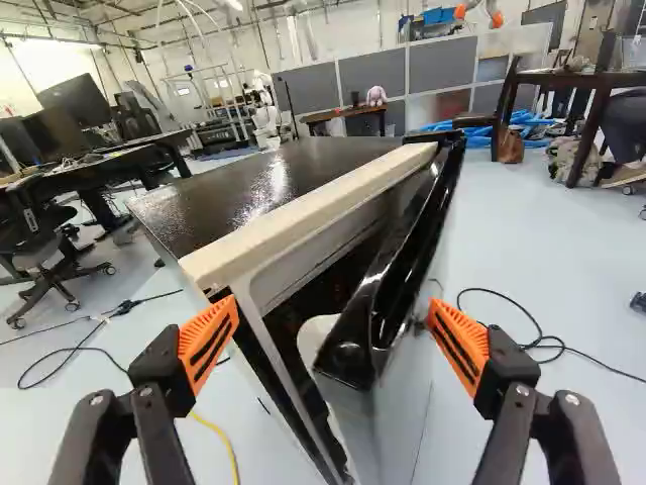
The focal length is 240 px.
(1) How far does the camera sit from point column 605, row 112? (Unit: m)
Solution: 1.554 m
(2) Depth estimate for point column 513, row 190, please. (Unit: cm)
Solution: 199.5 cm
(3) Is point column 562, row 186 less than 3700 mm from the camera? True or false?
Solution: true
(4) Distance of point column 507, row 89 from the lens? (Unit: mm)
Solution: 2336 mm
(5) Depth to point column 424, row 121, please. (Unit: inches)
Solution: 132.0 in
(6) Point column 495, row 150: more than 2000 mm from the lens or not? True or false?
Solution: true
